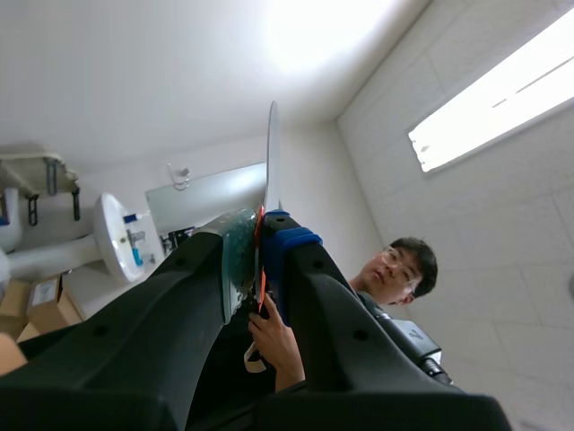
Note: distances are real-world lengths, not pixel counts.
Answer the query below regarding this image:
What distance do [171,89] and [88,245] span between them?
102.6cm

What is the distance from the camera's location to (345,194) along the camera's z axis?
250.2 centimetres

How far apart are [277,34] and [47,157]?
49.67 inches

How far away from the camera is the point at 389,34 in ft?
5.552

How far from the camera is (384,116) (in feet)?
6.670

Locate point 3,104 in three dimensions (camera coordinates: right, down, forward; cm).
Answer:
(-115.1, -43.2, 137.6)

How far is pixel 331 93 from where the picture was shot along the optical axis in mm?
2137

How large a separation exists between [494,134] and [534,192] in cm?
27.5

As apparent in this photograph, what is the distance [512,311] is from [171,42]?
1824mm

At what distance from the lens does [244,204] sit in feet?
9.261

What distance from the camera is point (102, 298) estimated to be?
2097 mm

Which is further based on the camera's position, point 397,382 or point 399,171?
point 399,171

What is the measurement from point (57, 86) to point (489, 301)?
2104mm

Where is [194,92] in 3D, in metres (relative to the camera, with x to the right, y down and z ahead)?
(-0.482, -0.593, 1.711)

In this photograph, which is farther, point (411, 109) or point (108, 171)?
point (108, 171)

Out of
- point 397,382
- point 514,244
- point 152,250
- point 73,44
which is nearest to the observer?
point 397,382

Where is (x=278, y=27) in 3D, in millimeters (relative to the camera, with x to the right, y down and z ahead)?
(-58, -764, 1434)

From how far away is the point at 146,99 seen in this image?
164.7cm

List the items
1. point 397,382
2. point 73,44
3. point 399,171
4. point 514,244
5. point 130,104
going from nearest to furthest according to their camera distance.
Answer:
point 397,382 < point 73,44 < point 514,244 < point 130,104 < point 399,171

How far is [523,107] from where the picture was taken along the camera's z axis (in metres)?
1.270

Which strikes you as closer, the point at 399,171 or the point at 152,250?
the point at 399,171

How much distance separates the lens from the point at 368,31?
1.627 m

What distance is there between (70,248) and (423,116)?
201.6cm
